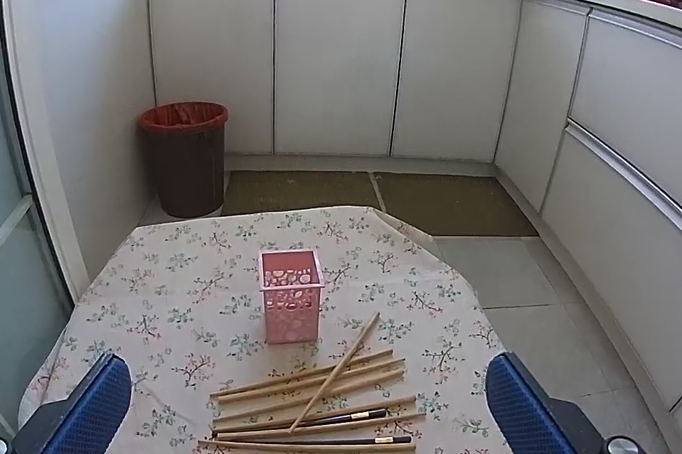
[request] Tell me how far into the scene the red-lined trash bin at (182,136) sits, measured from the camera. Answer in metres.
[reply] Its depth is about 1.129 metres.
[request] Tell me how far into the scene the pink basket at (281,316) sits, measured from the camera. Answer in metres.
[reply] Its depth is about 0.540 metres.
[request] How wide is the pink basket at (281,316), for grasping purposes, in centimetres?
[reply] It measures about 6.9 centimetres.
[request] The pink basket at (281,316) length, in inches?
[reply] 4.7 inches, roughly.
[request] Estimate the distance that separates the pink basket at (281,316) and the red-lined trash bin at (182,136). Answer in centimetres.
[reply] I'd say 76.2 centimetres.
